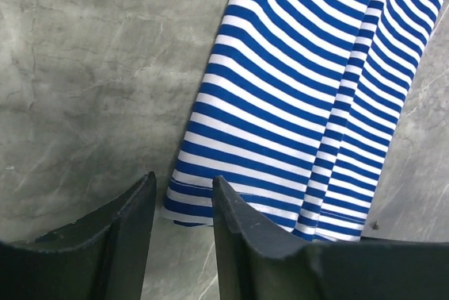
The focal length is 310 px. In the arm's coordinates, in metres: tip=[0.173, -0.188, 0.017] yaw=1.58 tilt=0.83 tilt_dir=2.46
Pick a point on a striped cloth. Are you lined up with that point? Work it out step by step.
Striped cloth: at (321, 41)
Spot straight below the gripper: (180, 181)
Offset right in the image ≈ 0.091 m
Offset up in the image ≈ 0.067 m
Image right, in the arm's axes = (cos(yaw), sin(yaw)) = (cos(1.58), sin(1.58)) = (-0.009, 1.000)
Image up, in the arm's axes = (-sin(yaw), cos(yaw)) = (-1.000, -0.009)
Move = offset right × image right + offset up × image up = 0.091 × (-0.009, 1.000) + 0.067 × (-1.000, -0.009) = (-0.068, 0.090) m
Target = tip + move = (0.173, -0.188) + (-0.068, 0.090) = (0.105, -0.098) m
Distance to move = √((-0.068)² + 0.090²) = 0.113 m
Lined up (within 0.02 m)? 0.113 ≥ 0.02, so no
